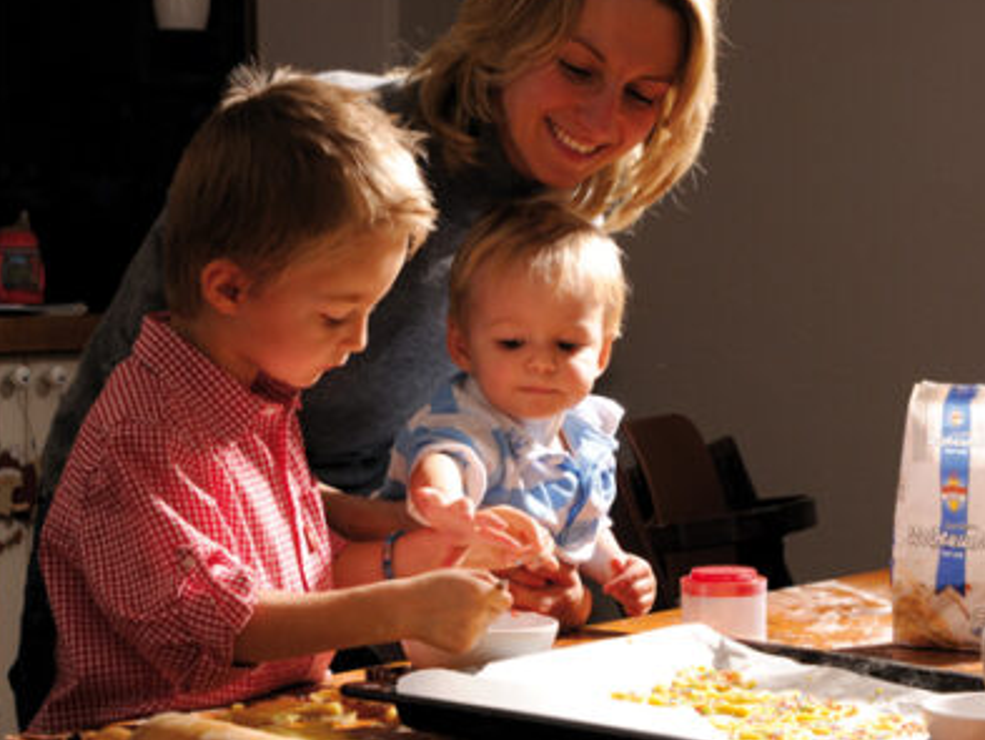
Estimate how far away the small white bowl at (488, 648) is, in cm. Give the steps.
Edges: (408, 660), (559, 623)
Real span ≈ 13.0 cm
Span in the image = sqrt((559 - 408)^2 + (660 - 623)^2) = 155 px
Focal length ≈ 1840 px
Distance from the camera = focal length * real span / span in the image = 1840 * 13.0 / 155 = 154.3 cm
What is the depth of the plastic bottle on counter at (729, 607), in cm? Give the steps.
Edges: (680, 603), (767, 603)
Real span ≈ 8.3 cm
Span in the image = 767 - 680 = 87 px
Distance from the camera = focal length * real span / span in the image = 1840 * 8.3 / 87 = 175.5 cm
